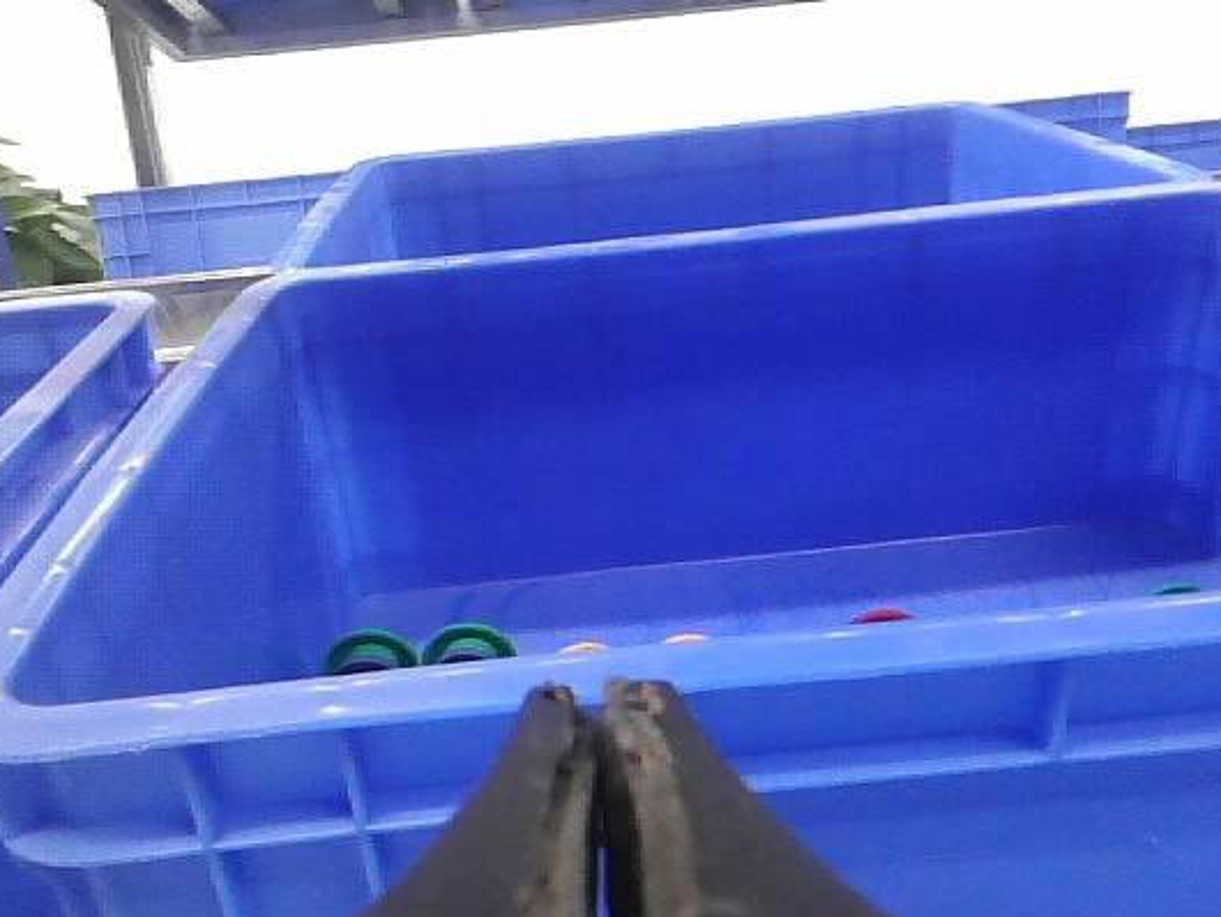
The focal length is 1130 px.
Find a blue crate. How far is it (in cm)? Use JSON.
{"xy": [517, 196], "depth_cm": 79.1}
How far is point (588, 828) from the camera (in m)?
0.097
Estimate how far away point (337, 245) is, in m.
0.611
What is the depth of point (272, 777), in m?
0.211
